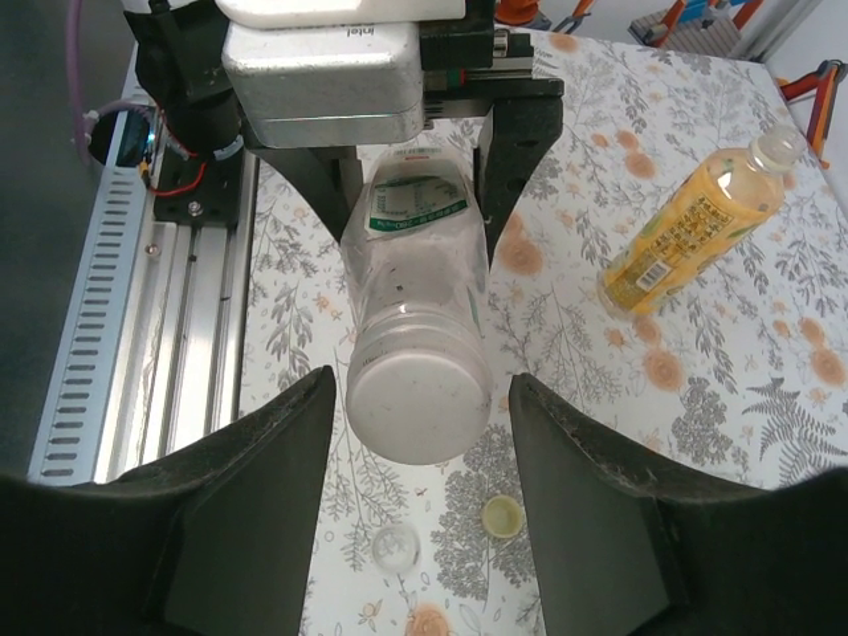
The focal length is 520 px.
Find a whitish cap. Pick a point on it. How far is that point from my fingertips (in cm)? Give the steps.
Where the fingertips would meet: pixel (420, 383), depth ≈ 14.9 cm
Whitish cap: pixel (395, 545), depth ≈ 37.6 cm
Forward = object depth - fingertip depth = 37.6 - 14.9 = 22.7 cm
Right of the fingertips ≈ -2.1 cm
Down from the fingertips ≈ 14.7 cm
Straight-line distance = sqrt(forward^2 + right^2 + down^2) = sqrt(22.7^2 + (-2.1)^2 + 14.7^2) = 27.1 cm
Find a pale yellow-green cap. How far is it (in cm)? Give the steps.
Pixel: (501, 516)
Edges: (503, 494), (503, 539)
Size in the image = 539 - 494 = 45 px
Physical size ≈ 3.3 cm
Distance from the camera = focal length * physical size / size in the image = 520 * 3.3 / 45 = 38.1 cm
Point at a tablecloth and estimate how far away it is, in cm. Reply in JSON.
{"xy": [742, 398], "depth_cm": 49.5}
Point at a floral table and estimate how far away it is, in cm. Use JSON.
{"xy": [742, 437], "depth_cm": 47.5}
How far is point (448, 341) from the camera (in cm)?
13.7
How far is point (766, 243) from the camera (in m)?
0.598
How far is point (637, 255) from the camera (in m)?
0.450
